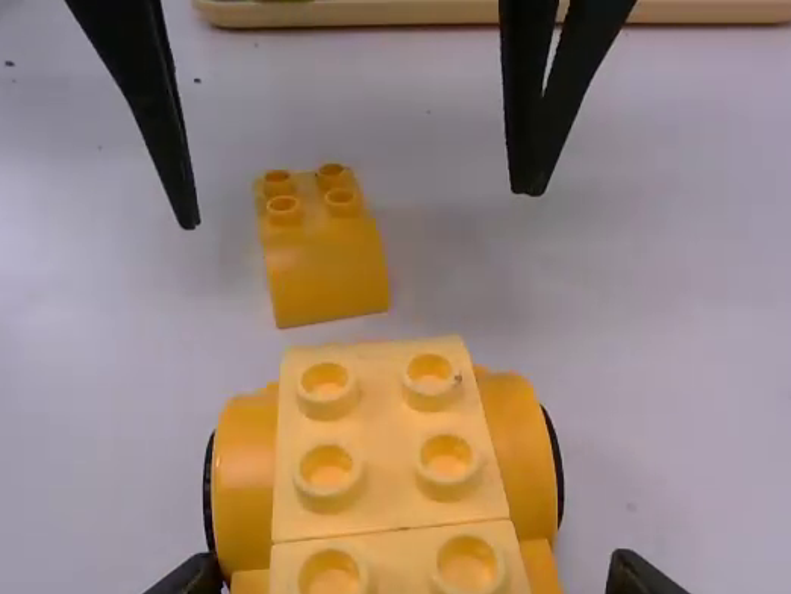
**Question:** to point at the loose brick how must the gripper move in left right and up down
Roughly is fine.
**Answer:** 2 cm to the left and 3 cm up

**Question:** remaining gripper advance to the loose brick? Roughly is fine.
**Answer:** 8 cm

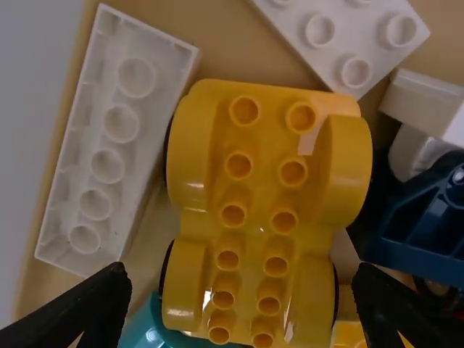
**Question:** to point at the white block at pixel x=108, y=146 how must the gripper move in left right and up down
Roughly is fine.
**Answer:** 5 cm to the left and 4 cm up

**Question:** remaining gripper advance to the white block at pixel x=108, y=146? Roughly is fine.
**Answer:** 3 cm

